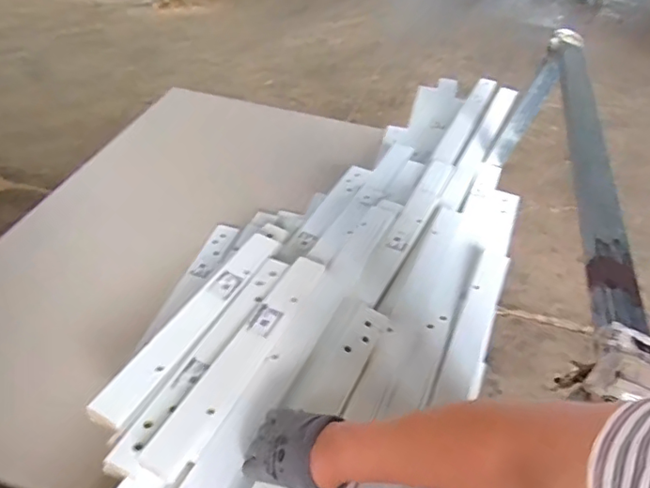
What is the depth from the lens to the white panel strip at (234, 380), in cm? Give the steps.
Opposite edges: (320, 264), (152, 474)
Physical size parallel to the image plane ≈ 38.5 cm
Size in the image = √((320 − 152)² + (474 − 264)²) = 269 px
Focal length ≈ 550 px
Depth = focal length × physical size ÷ size in the image = 550 × 38.5 ÷ 269 = 78.7 cm
